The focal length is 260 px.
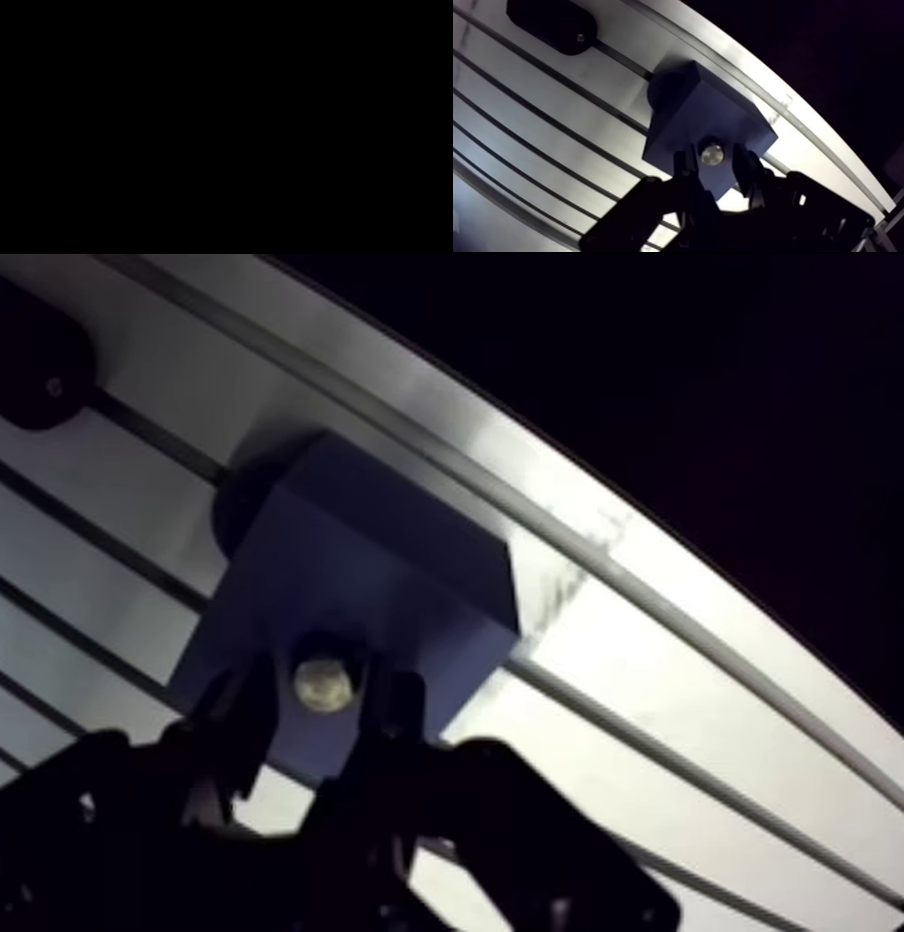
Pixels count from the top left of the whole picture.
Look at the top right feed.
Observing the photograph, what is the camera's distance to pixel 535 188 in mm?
305

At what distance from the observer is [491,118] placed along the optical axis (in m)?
0.265

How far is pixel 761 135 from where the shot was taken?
0.178 metres

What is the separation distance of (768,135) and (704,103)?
54 mm

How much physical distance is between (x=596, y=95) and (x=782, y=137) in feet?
0.644

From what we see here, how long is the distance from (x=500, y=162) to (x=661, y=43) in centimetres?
25.9

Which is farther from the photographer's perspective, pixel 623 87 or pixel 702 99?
pixel 623 87

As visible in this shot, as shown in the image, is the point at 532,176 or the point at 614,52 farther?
the point at 532,176

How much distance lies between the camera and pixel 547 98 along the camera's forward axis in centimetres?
24.8

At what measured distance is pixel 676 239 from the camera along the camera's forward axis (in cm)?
9.3

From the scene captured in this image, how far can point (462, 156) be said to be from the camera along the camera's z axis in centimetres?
29.2

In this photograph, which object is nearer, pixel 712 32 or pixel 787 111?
pixel 712 32

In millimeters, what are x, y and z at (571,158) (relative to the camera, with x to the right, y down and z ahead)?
(-111, 34, 279)

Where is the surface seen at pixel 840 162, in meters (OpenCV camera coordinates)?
(0.220, 0.044, 0.275)

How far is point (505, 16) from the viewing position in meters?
0.209

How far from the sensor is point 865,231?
0.084 meters

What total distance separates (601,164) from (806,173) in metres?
0.242

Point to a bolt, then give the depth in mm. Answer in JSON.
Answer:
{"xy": [711, 154], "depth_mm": 178}

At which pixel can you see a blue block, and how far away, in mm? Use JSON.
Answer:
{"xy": [705, 124], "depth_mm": 176}
